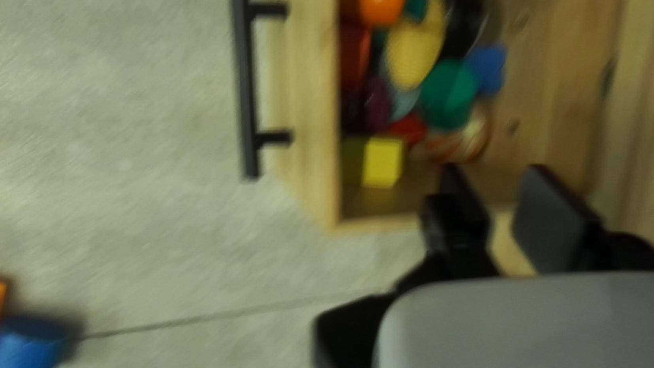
Of the two, the black bar handle at (246, 79) and the yellow cube at (381, 161), the farther is the yellow cube.
Pixel (53, 64) sits 0.271 metres from the camera.
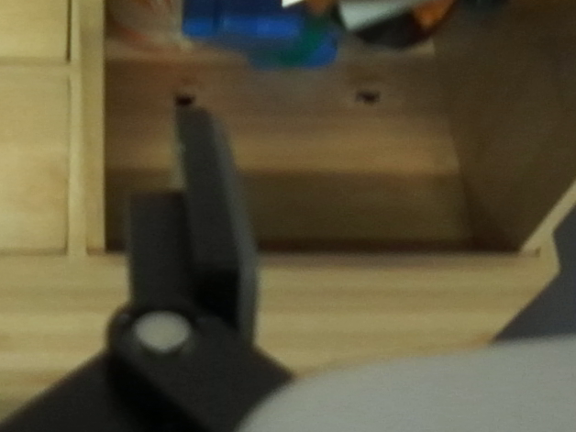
Of the two, pixel (129, 233) and pixel (573, 134), the farther is pixel (573, 134).
Pixel (449, 67) sits 0.421 metres from the camera.
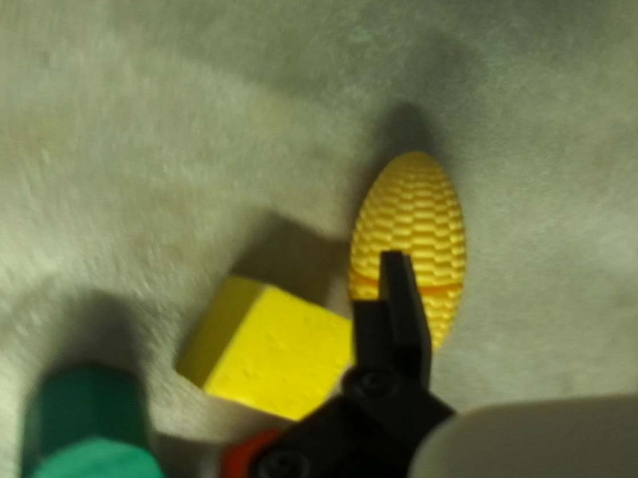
Of the two, the green cylinder at (91, 462) and the yellow block at (278, 348), the farther is the yellow block.
The yellow toy corn at (411, 222) sits 0.184 metres from the camera.
